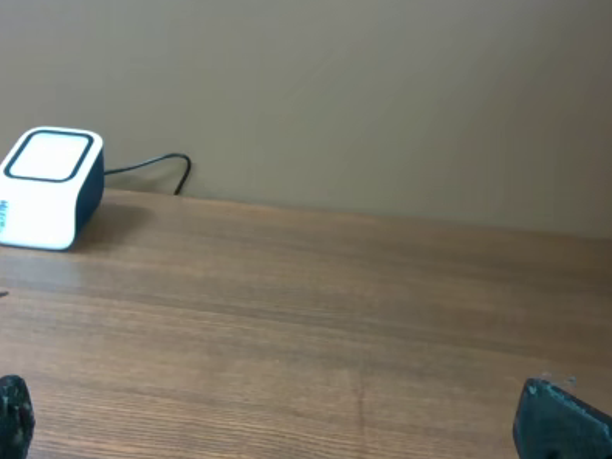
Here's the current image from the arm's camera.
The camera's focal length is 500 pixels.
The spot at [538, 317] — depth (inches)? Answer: 18.9 in
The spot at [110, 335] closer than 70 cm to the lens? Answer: yep
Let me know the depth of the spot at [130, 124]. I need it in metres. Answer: 0.593 m
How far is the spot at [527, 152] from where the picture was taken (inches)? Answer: 24.3 in
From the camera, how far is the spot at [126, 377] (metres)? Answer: 0.342 m
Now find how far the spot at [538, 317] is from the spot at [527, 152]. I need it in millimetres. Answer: 226 mm
